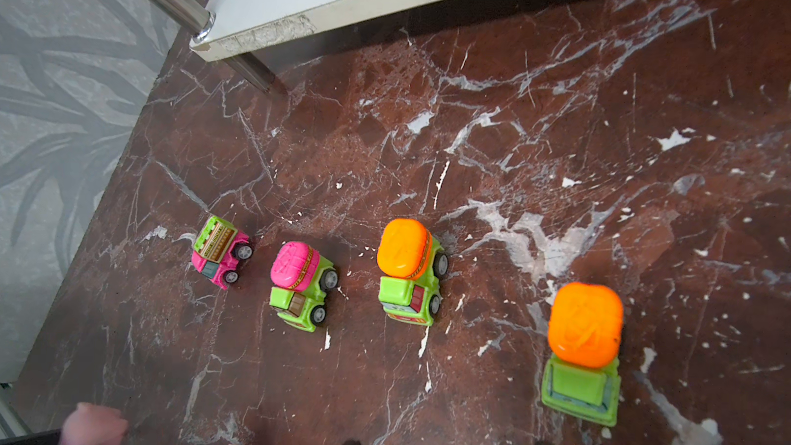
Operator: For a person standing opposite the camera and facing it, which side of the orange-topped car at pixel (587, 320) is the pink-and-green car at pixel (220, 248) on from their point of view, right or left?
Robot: Right.
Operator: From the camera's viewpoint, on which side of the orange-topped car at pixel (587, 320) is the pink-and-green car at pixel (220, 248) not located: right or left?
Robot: Right.
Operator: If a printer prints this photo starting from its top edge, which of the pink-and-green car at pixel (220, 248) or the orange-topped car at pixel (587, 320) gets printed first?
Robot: The pink-and-green car.
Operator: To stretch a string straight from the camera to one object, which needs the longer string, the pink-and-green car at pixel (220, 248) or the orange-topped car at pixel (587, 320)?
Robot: The pink-and-green car.
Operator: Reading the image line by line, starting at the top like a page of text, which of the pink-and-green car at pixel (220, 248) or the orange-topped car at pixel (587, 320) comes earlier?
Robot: The pink-and-green car.
